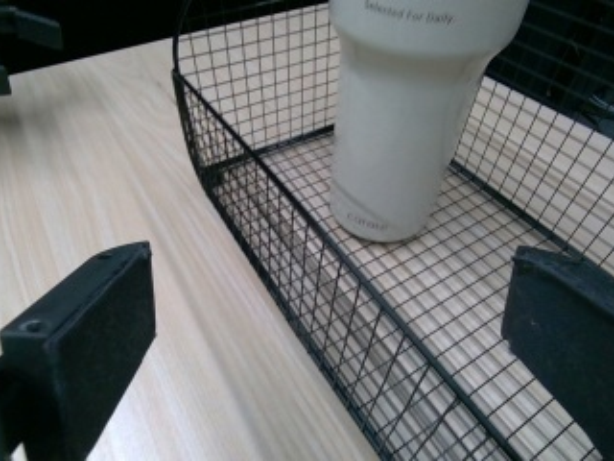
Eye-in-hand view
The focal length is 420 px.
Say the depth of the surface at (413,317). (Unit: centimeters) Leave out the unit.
27.0
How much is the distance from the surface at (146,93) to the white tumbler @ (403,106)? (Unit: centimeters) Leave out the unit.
34.6
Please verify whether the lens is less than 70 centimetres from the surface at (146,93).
yes
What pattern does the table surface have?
light wood grain
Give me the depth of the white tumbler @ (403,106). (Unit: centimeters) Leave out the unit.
22.4
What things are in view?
A white tumbler in a black wire basket on a wooden table, with dark gripper fingers at the edges.
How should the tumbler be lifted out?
grip its sides, lift straight up
